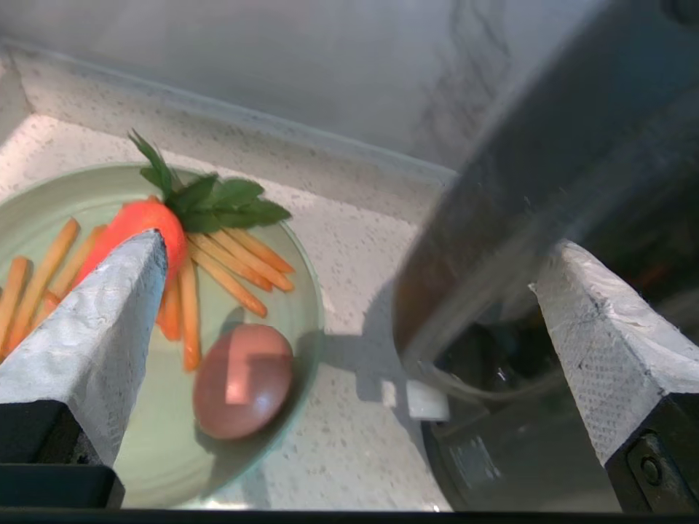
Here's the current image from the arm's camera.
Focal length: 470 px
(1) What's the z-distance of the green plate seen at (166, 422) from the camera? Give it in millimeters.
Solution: About 234 mm.
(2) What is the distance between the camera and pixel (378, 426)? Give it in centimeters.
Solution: Depth: 26.0 cm.
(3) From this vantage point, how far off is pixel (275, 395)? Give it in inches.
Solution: Estimated at 8.7 in.
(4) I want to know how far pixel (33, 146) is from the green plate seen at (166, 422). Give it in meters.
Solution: That's roughly 0.221 m.
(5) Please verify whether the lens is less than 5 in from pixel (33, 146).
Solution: no
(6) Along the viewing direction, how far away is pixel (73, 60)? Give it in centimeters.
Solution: 29.5 cm or so.
